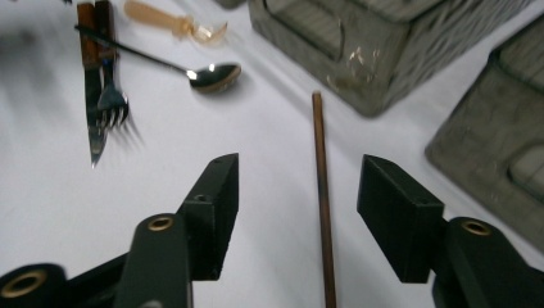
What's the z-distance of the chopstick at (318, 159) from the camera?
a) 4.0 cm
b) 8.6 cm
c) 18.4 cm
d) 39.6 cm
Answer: c
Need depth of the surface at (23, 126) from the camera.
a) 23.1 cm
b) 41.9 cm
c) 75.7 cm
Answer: a
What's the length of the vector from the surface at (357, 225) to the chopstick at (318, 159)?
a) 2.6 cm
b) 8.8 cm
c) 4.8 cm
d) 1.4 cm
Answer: c
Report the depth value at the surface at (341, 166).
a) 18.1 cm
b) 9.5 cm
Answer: a
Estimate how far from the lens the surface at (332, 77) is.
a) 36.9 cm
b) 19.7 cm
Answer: b
